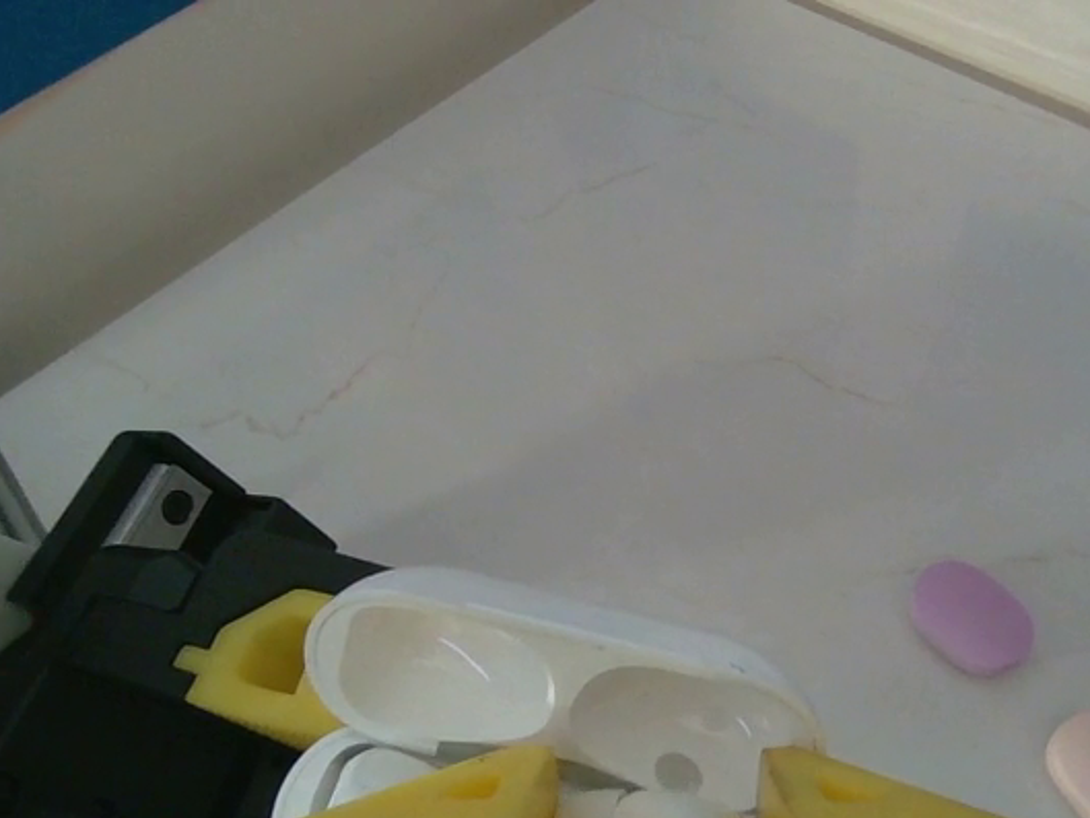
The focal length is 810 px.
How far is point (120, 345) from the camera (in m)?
0.598
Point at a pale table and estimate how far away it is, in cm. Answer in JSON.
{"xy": [711, 270], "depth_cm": 55.1}
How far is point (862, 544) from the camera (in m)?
0.438
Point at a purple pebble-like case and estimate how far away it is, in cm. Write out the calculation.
Pixel: (971, 617)
Edge pixels: (919, 578), (1025, 663)
Apparent size = √((1025 − 919)² + (663 − 578)²) = 136 px
Physical size ≈ 6.1 cm
Distance = focal length × physical size / apparent size = 810 × 6.1 / 136 = 36.3 cm
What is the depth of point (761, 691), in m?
0.089
